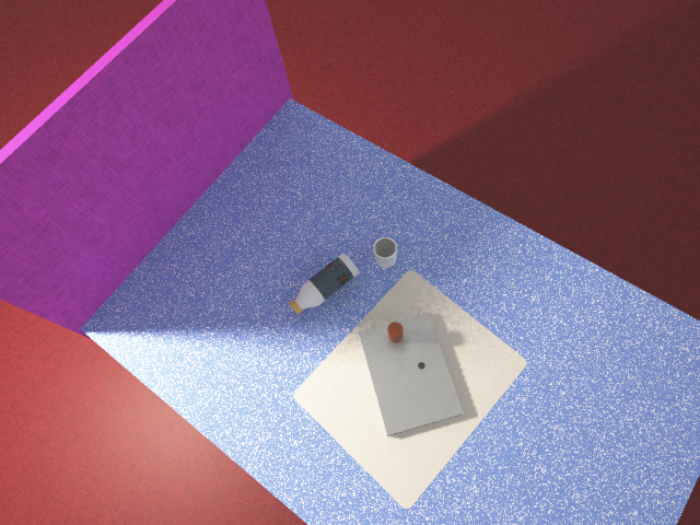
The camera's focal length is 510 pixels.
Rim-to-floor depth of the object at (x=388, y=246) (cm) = 5.2 cm
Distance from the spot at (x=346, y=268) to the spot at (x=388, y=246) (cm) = 11.2 cm
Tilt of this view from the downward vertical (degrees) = 23 degrees
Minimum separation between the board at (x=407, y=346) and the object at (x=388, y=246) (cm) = 12.1 cm
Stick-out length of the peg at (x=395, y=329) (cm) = 4.9 cm
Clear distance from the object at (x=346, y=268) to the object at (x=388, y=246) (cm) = 4.6 cm
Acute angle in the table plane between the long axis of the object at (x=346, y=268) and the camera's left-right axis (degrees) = 40 degrees
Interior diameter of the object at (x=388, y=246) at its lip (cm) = 4.3 cm
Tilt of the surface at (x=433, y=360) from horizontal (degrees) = 0 degrees
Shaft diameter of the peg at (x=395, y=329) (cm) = 2.9 cm
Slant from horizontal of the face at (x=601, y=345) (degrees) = 0 degrees
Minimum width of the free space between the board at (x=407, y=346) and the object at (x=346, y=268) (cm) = 9.4 cm
